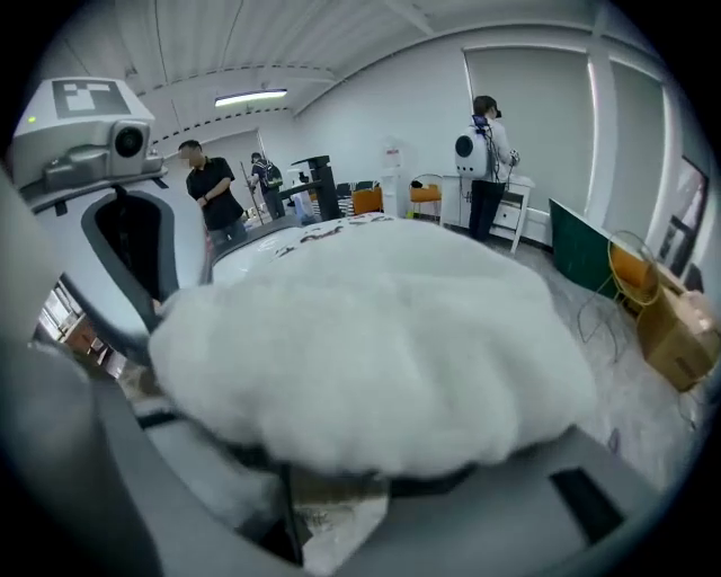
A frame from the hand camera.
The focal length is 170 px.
Q1. Quick one: depth of the spot at (353, 145)?
A1. 2.80 m

Q2. Which of these is closer to the viewer: the spot at (397, 154) or the spot at (461, 169)?
A2. the spot at (461, 169)

Q3. Looking at this photo, what's the depth of the spot at (448, 187)?
A3. 1.68 m

Q4. Work out how far the spot at (279, 229) is from the camera's viewpoint.
A4. 0.58 m

Q5. Please tell me the depth of the spot at (338, 157) as seen from the camera.
A5. 3.22 m

Q6. Looking at this photo, what's the depth of the spot at (338, 160)?
A6. 3.27 m

